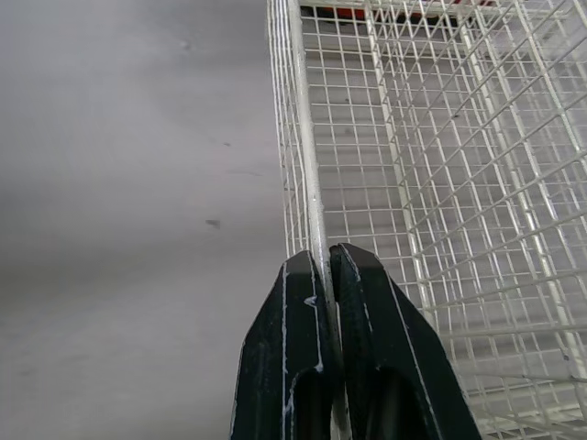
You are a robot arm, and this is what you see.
(1) Along the viewing direction, how far away is the point at (222, 225)? Use mm. Leave out the unit.
Solution: 194
(2) The point at (354, 66) and the point at (83, 131): which is further from the camera?
Solution: point at (354, 66)
(3) Work out how far the point at (149, 403) is from the camera's viewpoint. Use mm. Leave out the unit.
Solution: 163
(4) What is the distance between the camera and the point at (90, 39)? Use mm. Leave out the unit.
Solution: 222
(5) I want to know how far the point at (128, 421) is from the camera. Use mm. Leave out the unit.
Solution: 160
